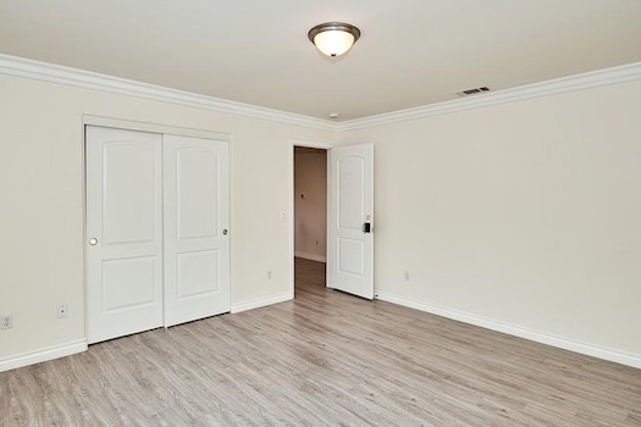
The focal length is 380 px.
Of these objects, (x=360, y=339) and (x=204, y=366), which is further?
(x=360, y=339)

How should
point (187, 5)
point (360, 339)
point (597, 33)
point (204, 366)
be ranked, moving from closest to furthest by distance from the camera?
point (187, 5), point (597, 33), point (204, 366), point (360, 339)

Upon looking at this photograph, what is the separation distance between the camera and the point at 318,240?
8132mm

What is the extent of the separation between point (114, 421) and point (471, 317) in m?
3.53

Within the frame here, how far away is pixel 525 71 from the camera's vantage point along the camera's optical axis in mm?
3330

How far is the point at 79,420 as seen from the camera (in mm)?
2337

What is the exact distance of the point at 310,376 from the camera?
9.88ft

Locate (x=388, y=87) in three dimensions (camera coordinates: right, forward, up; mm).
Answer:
(652, 3715, 1219)

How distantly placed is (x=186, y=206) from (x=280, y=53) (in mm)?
2006

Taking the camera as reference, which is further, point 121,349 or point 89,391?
point 121,349

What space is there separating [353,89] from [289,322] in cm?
254

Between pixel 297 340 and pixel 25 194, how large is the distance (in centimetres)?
267

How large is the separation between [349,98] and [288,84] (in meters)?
0.79

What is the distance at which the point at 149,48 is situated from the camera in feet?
8.76

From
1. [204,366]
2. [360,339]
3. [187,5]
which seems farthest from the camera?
[360,339]

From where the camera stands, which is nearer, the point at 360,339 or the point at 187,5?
the point at 187,5

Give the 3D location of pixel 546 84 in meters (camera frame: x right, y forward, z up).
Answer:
(2.07, 3.63, 1.19)

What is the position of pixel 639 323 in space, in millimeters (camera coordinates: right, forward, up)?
(2603, 3321, -904)

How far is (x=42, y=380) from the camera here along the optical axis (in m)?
2.79

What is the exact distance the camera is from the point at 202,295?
4.21 metres

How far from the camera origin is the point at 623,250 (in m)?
3.37

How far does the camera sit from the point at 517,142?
12.8 feet

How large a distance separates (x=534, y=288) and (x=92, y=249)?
4197mm
